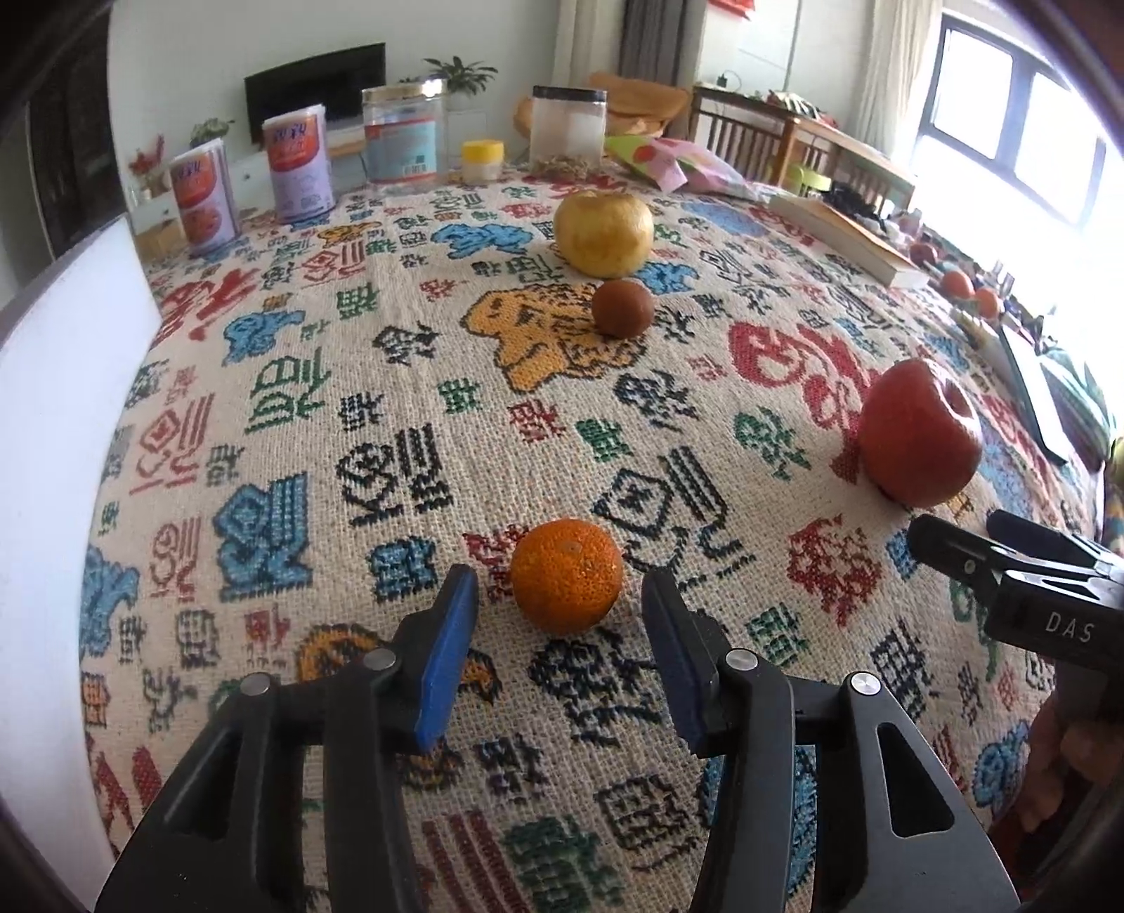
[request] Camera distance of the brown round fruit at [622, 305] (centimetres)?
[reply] 20.1 centimetres from the camera.
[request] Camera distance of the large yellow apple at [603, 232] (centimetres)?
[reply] 22.7 centimetres from the camera.
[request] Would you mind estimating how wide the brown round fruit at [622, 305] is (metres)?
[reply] About 0.031 metres.
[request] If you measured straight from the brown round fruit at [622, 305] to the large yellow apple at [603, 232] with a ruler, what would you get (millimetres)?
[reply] 63 millimetres or so.
